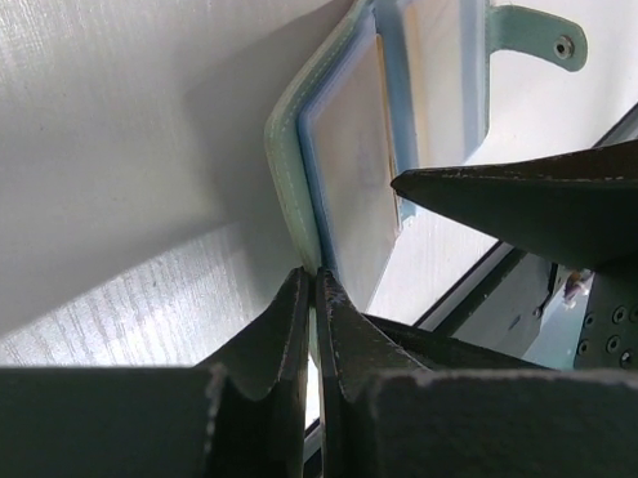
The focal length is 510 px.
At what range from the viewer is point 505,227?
174 millimetres

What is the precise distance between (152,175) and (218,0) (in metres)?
0.047

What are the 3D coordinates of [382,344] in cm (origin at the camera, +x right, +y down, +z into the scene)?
(1.1, 1.8, 8.8)

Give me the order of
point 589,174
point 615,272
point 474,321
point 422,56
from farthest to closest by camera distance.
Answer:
point 474,321 > point 422,56 > point 615,272 > point 589,174

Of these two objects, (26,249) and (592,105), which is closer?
(26,249)

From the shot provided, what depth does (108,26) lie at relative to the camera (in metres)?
0.104

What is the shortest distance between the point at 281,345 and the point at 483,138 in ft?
0.720

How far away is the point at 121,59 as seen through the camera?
0.109 metres

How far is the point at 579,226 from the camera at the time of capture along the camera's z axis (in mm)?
155

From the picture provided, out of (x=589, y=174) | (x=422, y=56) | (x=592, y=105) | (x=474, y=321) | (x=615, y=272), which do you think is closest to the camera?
(x=589, y=174)

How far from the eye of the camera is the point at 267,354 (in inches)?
3.27

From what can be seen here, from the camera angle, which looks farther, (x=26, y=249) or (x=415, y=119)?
(x=415, y=119)

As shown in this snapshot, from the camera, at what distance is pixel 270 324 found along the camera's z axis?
0.098 meters

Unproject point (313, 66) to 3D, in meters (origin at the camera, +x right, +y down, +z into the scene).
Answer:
(-0.002, -0.049, 0.141)

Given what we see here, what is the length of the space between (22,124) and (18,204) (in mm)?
17

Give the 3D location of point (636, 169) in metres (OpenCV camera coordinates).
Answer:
(0.087, -0.019, 0.135)

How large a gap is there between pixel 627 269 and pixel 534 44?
125mm

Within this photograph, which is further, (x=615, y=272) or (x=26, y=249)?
(x=615, y=272)

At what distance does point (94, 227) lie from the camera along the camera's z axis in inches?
4.65

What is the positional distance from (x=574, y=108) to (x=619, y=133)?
8.03 inches

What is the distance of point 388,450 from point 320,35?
5.69 inches

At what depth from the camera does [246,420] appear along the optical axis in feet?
0.138

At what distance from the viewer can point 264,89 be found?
0.142 metres
